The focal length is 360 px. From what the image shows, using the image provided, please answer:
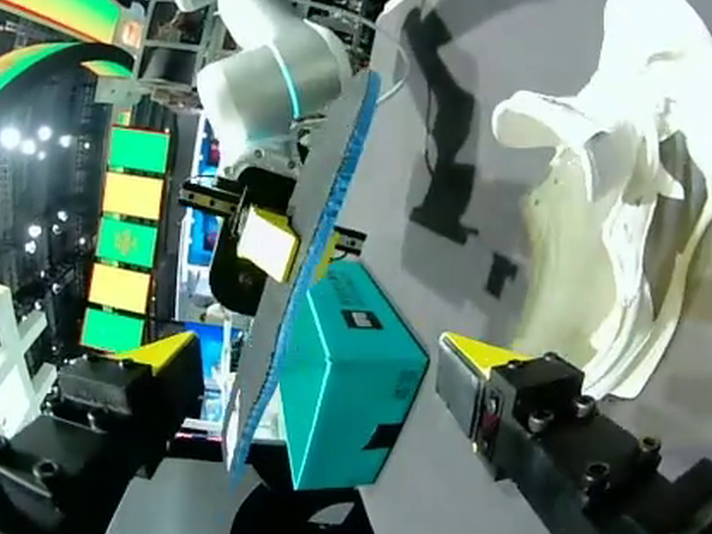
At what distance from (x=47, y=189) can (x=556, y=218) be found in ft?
21.316

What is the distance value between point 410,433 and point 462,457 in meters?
0.129

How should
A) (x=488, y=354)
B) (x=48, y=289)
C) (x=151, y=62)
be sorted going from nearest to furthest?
(x=488, y=354) → (x=151, y=62) → (x=48, y=289)

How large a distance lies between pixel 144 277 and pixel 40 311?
218.6 centimetres

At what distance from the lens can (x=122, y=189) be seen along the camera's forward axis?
558.2 centimetres

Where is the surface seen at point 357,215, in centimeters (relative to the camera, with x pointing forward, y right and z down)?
(84.7, 0.4, -12.0)

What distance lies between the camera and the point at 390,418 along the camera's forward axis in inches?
20.03

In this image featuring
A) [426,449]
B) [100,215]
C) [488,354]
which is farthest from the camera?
[100,215]

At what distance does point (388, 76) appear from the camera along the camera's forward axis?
74.3 cm

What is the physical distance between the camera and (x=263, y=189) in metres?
0.234

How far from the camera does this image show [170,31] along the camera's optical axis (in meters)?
1.716

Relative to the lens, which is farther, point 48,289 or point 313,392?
point 48,289

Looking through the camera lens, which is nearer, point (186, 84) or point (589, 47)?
point (589, 47)

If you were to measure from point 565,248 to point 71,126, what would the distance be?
6.710 meters

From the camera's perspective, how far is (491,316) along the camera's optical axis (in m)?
0.375

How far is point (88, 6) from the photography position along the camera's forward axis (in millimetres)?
3045

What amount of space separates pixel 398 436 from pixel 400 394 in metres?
0.096

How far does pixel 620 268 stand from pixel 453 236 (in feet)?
1.073

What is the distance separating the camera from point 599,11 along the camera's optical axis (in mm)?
214

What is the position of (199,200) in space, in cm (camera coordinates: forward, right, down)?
(22.5, -10.4, -4.3)

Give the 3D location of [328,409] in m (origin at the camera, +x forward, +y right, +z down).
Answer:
(0.468, -0.035, 0.195)

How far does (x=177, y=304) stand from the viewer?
631.3cm

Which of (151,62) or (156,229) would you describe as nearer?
(151,62)
